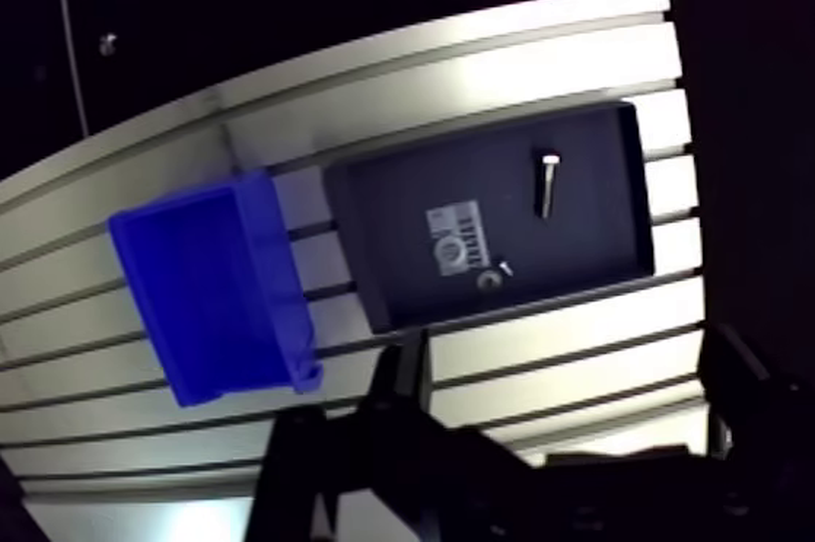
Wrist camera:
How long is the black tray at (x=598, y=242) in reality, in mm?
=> It's about 211 millimeters long.
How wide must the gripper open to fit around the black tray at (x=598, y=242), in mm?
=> That'd be about 129 millimeters.
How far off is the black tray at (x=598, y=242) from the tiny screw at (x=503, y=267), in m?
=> It's about 0.072 meters.
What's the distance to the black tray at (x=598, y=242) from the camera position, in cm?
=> Depth: 40.2 centimeters.
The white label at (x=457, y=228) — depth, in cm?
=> 39.4 centimeters or so.
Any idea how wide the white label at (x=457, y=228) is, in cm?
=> It's about 3.4 centimeters across.
